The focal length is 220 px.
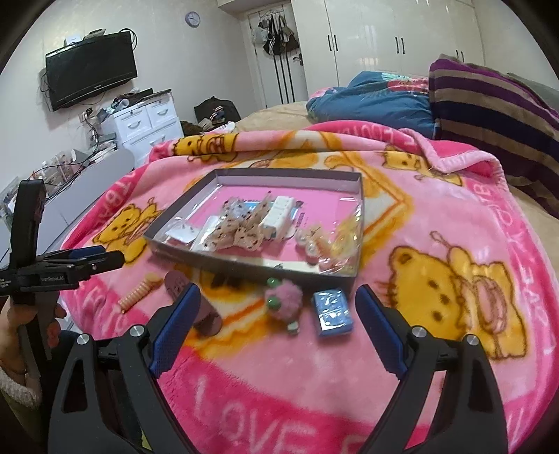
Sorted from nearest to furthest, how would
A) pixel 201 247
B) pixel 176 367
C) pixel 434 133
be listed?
pixel 176 367, pixel 201 247, pixel 434 133

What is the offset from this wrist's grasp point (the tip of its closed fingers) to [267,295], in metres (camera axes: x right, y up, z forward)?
(-0.012, -0.025, 0.067)

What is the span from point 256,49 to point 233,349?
12.033 ft

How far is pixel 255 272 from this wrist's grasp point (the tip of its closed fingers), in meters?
0.10

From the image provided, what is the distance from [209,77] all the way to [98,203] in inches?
94.20

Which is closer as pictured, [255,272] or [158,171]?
[255,272]

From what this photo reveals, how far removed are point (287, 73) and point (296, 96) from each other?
402mm

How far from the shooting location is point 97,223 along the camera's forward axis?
415mm

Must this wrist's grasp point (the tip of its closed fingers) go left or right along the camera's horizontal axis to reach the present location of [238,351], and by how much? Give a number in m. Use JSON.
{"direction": "left", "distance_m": 0.040}

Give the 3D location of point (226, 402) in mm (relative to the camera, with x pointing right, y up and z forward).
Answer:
(-47, -156, 145)

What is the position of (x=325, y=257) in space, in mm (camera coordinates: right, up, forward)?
(57, -32, 254)

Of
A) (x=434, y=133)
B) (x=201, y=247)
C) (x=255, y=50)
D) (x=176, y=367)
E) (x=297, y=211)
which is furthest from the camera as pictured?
(x=255, y=50)

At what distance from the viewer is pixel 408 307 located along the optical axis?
18.3 cm

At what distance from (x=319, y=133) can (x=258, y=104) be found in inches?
125.56

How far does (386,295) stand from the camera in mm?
203

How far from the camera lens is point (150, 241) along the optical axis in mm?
276

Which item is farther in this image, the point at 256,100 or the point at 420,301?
the point at 256,100

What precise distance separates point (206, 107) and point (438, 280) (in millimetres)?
2433

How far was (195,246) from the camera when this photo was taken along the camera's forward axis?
27.6cm

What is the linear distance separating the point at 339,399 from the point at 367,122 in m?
0.59

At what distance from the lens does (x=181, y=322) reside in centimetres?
8.6

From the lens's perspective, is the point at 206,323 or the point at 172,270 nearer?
the point at 206,323

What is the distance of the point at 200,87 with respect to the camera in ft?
6.26

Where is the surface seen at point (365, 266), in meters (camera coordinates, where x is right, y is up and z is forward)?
(0.106, -0.043, 0.244)

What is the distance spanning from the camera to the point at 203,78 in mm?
1896

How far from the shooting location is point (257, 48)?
7.832 feet

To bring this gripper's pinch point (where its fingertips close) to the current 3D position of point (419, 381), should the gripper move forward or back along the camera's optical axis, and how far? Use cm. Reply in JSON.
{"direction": "back", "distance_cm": 8.5}
